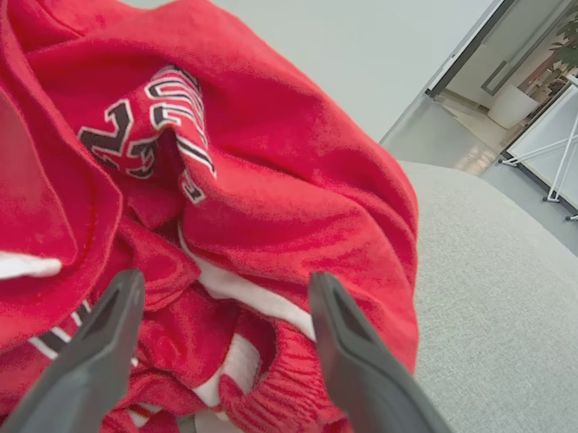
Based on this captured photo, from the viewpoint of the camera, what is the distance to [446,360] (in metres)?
0.32

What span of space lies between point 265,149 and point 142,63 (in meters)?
0.05

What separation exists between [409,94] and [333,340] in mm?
1040

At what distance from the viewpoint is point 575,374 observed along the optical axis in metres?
0.43

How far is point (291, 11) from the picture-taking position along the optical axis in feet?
2.25

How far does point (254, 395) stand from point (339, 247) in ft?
0.18

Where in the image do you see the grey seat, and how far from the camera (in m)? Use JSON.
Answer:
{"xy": [522, 345], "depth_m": 0.406}

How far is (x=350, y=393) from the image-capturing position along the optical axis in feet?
0.27

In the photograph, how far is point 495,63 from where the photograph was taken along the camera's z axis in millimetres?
4238

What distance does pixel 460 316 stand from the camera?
0.38 m

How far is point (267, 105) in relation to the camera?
0.465ft

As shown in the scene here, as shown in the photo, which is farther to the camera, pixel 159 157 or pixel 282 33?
pixel 282 33

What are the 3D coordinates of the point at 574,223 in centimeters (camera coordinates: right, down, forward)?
(196.1, 5.9, 331.2)

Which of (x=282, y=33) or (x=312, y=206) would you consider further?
(x=282, y=33)

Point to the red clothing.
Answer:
(211,136)

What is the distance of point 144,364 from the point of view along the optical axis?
0.14 metres

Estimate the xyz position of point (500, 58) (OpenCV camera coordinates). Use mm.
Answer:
(1847, -1396, 4223)

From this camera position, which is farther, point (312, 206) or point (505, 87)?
point (505, 87)

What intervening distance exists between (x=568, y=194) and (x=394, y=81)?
2.99 metres
